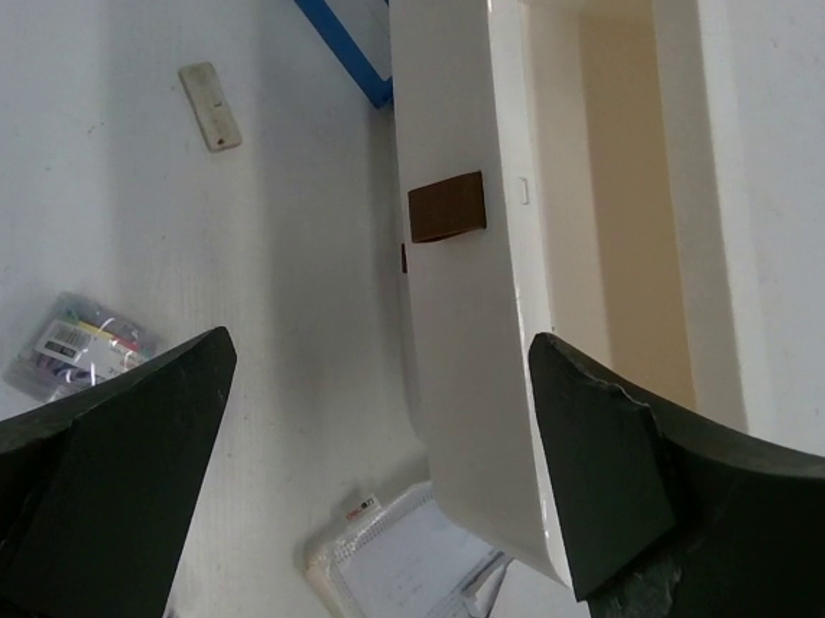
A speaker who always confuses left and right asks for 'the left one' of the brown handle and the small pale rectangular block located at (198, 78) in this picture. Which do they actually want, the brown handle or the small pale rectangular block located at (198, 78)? the brown handle
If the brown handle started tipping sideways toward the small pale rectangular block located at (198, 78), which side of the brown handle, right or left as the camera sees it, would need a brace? left
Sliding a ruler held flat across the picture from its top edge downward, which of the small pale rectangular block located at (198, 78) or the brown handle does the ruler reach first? the small pale rectangular block
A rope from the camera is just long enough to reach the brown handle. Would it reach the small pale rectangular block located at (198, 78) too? no
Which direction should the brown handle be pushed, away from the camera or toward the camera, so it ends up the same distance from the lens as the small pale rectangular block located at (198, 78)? away from the camera
